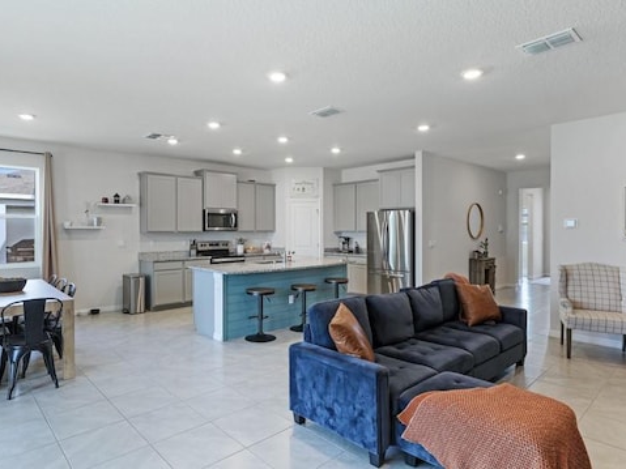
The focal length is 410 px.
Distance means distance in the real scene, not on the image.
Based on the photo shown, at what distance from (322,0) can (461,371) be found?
2.76 m

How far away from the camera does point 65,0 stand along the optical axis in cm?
227

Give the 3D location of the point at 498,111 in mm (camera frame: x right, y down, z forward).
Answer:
(2071, -1380, 4756)

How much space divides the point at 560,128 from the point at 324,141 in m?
3.04

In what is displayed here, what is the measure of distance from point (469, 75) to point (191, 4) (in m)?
2.39

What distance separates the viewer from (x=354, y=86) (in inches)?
152

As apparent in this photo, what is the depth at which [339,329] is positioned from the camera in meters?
2.79

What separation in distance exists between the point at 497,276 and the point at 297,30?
8.24 m

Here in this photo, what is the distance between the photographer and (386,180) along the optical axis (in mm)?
7846

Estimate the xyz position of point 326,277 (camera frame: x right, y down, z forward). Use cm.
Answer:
(18, 65, 622)

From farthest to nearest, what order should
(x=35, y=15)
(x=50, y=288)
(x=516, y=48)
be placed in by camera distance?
(x=50, y=288)
(x=516, y=48)
(x=35, y=15)

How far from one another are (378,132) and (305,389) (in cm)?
389

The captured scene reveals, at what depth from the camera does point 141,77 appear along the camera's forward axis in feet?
11.5

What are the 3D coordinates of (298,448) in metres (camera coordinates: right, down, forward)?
(-0.10, 1.37, 2.61)

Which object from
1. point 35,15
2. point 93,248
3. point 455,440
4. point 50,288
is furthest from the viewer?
point 93,248

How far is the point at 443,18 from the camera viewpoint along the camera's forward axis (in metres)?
2.63

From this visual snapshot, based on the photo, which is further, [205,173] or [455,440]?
[205,173]

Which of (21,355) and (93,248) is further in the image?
(93,248)

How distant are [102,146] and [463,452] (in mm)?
6412

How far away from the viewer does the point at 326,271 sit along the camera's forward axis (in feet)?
20.3

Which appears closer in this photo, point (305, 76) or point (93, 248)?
point (305, 76)

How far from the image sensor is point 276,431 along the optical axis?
282 centimetres

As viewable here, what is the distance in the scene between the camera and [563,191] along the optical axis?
5298mm
